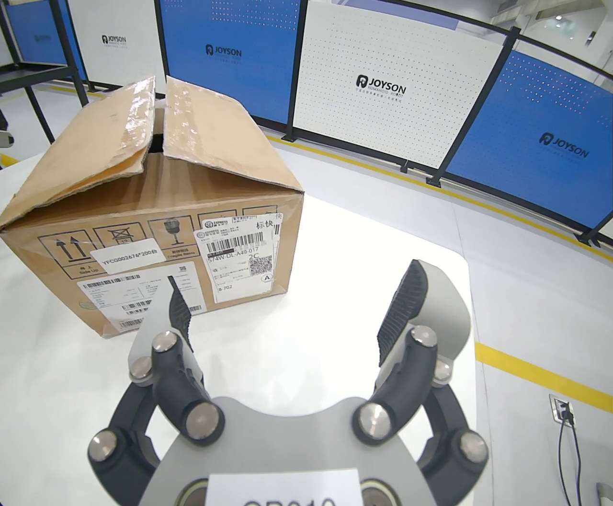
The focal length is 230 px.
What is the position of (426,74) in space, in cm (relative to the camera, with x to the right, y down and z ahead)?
(101.4, -138.4, 168.2)

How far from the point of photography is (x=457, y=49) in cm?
151.6

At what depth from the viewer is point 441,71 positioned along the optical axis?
1.64m

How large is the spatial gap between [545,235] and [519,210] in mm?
318

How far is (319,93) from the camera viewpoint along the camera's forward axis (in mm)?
2056

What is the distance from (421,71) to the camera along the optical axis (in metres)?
1.68

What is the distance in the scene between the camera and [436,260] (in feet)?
1.40

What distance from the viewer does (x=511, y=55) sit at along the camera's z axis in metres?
1.40

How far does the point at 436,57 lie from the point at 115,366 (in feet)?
7.95

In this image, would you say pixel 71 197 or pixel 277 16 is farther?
pixel 277 16

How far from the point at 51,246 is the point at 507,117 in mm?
2562

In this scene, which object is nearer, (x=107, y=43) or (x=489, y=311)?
(x=489, y=311)

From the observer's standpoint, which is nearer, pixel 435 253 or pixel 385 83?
pixel 435 253

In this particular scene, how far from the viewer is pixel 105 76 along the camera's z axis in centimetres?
251.9

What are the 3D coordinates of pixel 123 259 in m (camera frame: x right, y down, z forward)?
(-0.149, 0.006, 0.199)

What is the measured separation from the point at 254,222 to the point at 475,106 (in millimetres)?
2343

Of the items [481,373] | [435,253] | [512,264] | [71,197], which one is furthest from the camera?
[512,264]

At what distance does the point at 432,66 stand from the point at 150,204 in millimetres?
2315

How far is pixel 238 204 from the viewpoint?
20.0 centimetres

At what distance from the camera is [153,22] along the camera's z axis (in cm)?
201.1

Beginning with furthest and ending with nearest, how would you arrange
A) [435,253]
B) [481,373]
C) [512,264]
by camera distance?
[512,264]
[481,373]
[435,253]

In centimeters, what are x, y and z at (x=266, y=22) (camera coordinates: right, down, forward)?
(-24.5, -192.7, 180.9)

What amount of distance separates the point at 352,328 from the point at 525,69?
2.36m
